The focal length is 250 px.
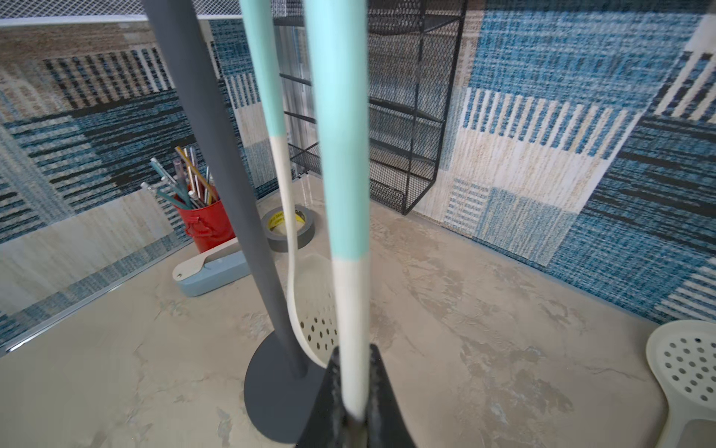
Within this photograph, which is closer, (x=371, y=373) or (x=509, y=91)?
(x=371, y=373)

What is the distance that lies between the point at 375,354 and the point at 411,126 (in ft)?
1.555

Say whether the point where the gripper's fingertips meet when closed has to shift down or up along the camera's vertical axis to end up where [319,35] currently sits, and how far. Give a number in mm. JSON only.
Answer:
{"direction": "up", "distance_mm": 78}

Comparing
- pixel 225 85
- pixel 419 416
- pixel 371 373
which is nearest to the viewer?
pixel 371 373

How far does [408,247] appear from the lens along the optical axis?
49.5cm

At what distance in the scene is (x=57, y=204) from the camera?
407 millimetres

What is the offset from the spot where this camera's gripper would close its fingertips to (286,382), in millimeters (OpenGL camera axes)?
(-86, -140, -225)

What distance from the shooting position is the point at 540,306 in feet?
1.298

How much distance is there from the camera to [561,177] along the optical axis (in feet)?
1.276

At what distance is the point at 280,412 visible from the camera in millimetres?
298

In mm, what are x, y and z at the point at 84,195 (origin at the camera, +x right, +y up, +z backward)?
(-459, 41, -427)

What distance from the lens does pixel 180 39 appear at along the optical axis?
0.110 metres

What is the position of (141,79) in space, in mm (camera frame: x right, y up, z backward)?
(-364, 227, -429)

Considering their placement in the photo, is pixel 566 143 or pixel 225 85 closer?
pixel 566 143

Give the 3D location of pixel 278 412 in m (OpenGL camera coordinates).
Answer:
(-0.089, -0.210, -0.297)

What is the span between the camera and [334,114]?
4.3cm

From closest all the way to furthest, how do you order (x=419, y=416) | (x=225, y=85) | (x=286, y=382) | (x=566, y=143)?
1. (x=419, y=416)
2. (x=286, y=382)
3. (x=566, y=143)
4. (x=225, y=85)

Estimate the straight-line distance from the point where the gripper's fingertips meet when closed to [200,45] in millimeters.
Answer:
146

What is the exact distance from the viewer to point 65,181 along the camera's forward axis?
1.324ft

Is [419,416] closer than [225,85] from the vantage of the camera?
Yes

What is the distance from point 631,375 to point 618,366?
0.044 ft

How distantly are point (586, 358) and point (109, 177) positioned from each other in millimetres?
792

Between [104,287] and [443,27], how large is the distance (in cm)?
74.4

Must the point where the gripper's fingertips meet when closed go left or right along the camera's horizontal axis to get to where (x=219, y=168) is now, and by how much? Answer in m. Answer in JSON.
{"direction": "left", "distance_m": 0.078}

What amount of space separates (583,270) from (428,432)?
369mm

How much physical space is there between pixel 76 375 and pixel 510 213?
702mm

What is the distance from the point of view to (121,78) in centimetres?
41.0
